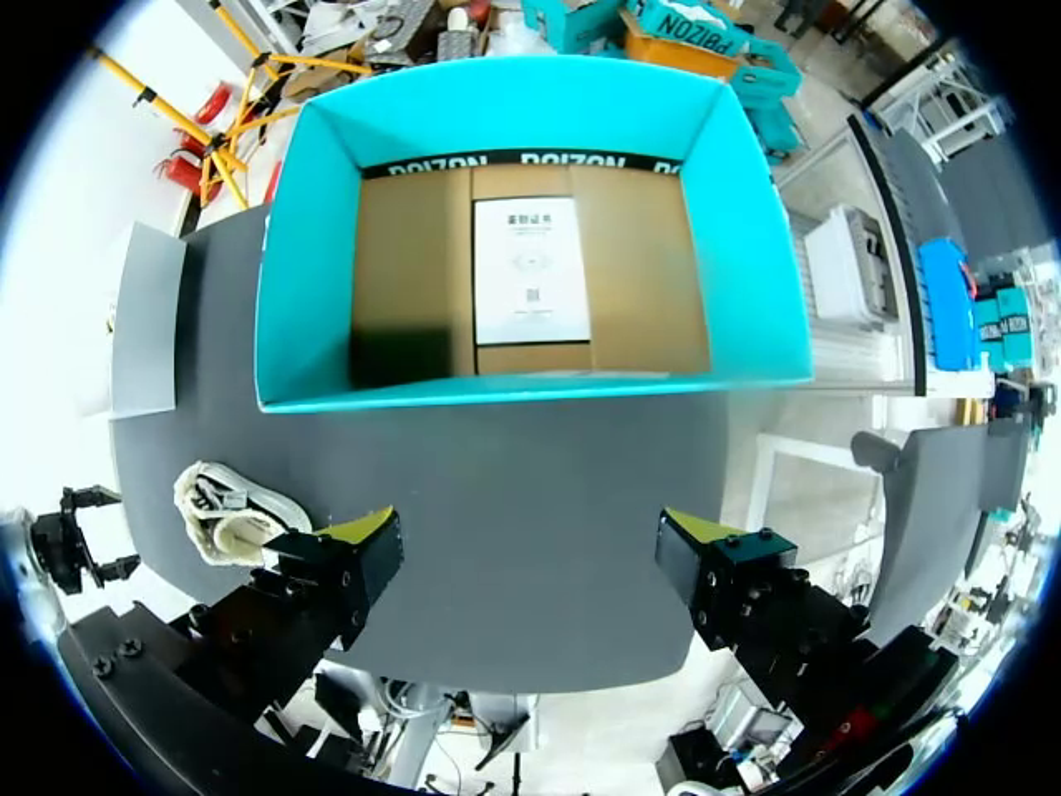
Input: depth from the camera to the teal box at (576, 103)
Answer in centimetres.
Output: 24.3 centimetres.
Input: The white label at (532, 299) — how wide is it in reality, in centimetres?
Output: 11.2 centimetres.
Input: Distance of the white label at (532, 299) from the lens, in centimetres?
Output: 34.7 centimetres.
